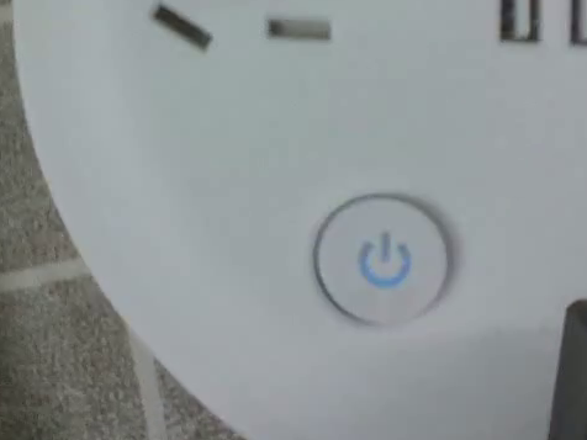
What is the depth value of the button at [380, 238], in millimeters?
Roughly 130 millimeters.
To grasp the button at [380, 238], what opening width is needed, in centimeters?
Roughly 1.5 centimeters.
